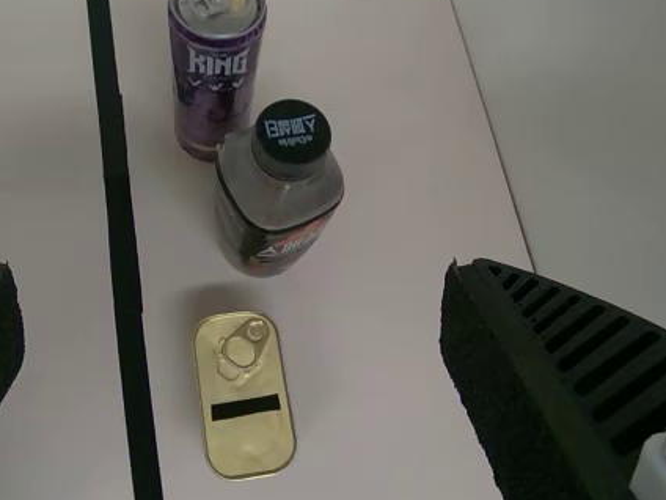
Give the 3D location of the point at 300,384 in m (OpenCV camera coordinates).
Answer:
(-0.023, 0.094, 0.435)

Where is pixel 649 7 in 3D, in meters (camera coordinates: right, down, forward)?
(0.182, -0.141, 0.370)

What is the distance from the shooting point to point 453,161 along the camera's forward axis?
0.520 meters

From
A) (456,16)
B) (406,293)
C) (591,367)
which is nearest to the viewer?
(591,367)

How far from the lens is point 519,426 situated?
82 mm

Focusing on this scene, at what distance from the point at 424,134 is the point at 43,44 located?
32.2cm

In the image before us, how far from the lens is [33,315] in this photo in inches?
16.18

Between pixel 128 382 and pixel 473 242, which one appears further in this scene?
pixel 473 242

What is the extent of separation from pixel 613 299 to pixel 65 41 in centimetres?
45.6

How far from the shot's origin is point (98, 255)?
43.4cm

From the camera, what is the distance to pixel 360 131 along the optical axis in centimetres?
51.1

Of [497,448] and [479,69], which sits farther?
[479,69]

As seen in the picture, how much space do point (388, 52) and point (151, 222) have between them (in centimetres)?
25.5

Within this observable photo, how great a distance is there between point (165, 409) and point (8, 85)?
28.1 centimetres

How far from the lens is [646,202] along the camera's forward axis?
1.283ft

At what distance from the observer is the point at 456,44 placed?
560 mm

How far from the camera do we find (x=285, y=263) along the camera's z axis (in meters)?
0.419

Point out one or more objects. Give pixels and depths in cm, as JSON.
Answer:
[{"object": "SPAM tin", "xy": [242, 404], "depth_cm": 37.9}]
